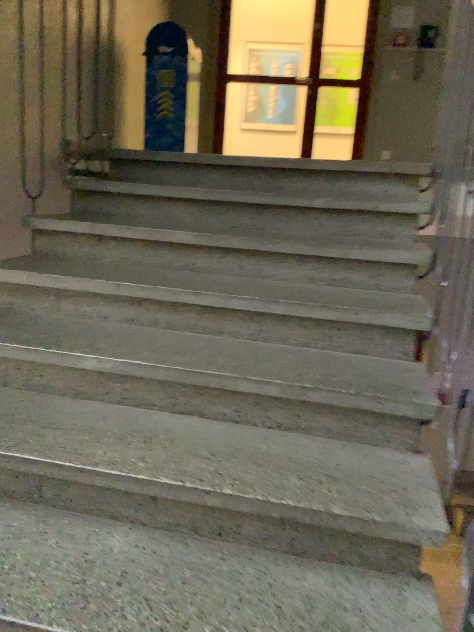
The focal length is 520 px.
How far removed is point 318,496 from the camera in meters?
1.18

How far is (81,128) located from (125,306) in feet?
6.50

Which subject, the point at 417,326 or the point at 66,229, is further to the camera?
the point at 66,229

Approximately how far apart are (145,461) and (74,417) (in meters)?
0.32

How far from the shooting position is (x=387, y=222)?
2113 millimetres

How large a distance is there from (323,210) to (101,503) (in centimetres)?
144

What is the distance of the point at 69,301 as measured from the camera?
1909 mm

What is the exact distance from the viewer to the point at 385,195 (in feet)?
7.20

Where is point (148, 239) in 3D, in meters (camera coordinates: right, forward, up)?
(-0.36, 2.13, 0.28)

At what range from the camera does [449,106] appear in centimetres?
208

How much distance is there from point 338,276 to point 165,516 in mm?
1042

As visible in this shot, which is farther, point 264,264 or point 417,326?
point 264,264

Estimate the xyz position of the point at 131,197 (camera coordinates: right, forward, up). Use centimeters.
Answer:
(-49, 241, 51)

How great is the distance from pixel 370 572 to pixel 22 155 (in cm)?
252

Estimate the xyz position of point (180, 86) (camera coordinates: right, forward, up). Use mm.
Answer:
(-452, 4234, 1802)

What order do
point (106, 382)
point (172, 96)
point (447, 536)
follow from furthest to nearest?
point (172, 96), point (106, 382), point (447, 536)

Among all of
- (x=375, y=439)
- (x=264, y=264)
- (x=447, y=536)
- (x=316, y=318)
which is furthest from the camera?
(x=264, y=264)

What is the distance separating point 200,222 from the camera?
220cm

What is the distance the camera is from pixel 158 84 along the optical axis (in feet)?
14.0

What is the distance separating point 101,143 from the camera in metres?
3.76

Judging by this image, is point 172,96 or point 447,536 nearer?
point 447,536

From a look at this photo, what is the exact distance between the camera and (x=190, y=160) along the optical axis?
2.67 meters

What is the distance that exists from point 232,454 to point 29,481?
1.71ft
